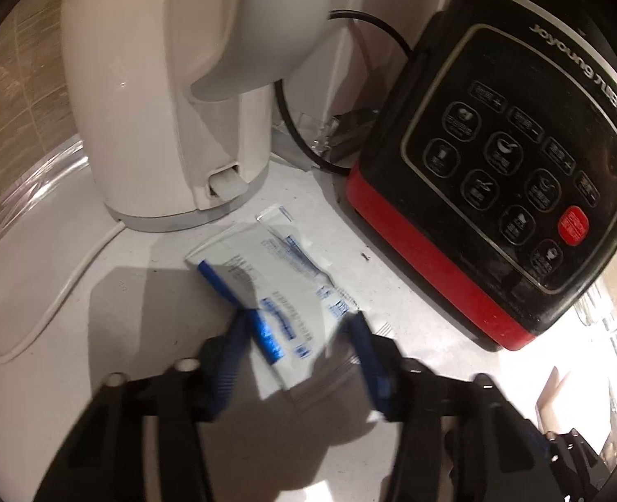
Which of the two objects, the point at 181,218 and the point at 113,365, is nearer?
the point at 113,365

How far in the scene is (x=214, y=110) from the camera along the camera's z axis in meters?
0.099

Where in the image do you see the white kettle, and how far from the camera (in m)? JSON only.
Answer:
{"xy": [171, 105], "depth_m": 0.086}

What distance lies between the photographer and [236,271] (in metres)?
0.121

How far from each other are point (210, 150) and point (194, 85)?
0.040 meters

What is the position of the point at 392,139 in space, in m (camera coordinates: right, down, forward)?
(0.048, -0.063, 0.128)

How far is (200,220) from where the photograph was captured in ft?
0.492

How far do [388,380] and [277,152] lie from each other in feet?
0.633

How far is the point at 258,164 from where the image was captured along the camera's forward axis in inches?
6.11

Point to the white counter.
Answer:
(56, 278)

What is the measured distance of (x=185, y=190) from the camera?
0.417ft

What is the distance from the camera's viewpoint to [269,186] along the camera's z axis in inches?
7.33

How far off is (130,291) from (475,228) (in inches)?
7.61

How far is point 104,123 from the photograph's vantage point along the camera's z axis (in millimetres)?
85

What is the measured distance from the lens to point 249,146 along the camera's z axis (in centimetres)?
13.4

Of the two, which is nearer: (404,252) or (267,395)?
(267,395)

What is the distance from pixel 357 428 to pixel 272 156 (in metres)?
0.208

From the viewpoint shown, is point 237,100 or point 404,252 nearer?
point 237,100

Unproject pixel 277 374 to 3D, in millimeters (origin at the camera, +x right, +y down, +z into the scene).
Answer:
(-15, 60, 111)
